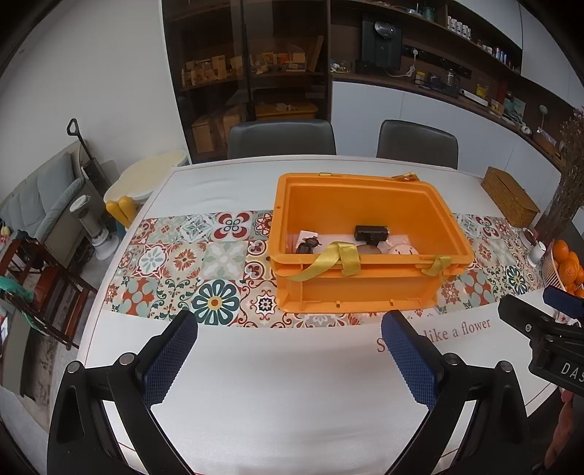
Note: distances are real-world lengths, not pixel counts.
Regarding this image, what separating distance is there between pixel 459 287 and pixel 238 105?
1.45 m

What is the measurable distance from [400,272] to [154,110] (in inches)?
70.74

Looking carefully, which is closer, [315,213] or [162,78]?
[315,213]

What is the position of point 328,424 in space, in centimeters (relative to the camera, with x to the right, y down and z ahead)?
(5.4, 24.7, 24.1)

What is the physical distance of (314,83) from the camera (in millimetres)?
1312

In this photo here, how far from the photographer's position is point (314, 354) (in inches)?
12.41

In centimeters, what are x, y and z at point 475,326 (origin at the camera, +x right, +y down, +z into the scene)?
(36.5, 15.2, 30.9)

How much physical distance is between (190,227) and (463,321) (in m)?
0.64

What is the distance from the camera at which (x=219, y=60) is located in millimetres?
861

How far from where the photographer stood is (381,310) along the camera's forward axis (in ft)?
1.12

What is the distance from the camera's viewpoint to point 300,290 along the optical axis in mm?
300

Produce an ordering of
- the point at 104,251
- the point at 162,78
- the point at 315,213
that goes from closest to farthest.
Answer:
the point at 315,213 → the point at 162,78 → the point at 104,251

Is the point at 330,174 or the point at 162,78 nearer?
the point at 330,174

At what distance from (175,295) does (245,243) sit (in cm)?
18.2

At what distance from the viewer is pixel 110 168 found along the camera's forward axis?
1452mm

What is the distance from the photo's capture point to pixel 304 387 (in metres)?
0.28

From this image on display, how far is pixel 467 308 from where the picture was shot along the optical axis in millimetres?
337

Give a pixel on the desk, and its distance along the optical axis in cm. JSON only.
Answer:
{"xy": [274, 384], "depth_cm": 28.7}

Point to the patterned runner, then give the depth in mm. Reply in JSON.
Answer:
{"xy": [204, 256], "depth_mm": 450}
